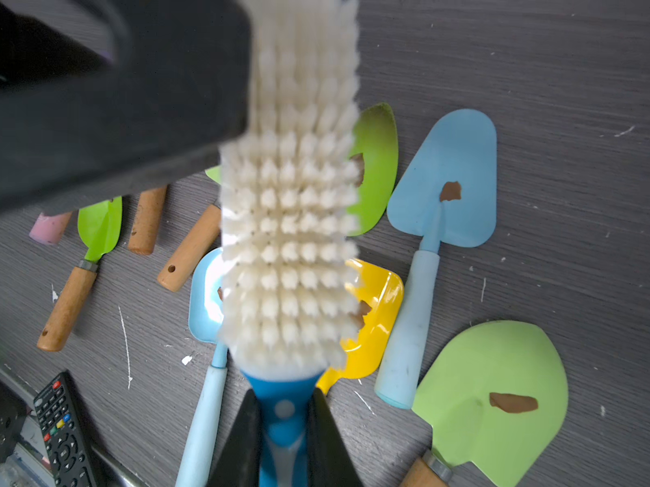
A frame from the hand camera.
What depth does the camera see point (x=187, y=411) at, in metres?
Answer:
0.238
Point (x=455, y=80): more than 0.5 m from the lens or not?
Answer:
No.
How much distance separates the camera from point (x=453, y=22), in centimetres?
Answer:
24.1
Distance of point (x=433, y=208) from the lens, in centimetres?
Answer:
22.0
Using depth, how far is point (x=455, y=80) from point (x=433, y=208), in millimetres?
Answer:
100
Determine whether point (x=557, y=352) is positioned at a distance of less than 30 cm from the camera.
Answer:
Yes.
